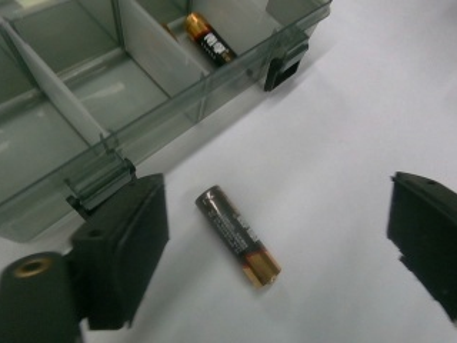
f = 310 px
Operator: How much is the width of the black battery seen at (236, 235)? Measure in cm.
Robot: approx. 1.3 centimeters
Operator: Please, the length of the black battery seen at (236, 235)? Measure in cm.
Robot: approx. 4.9 centimeters
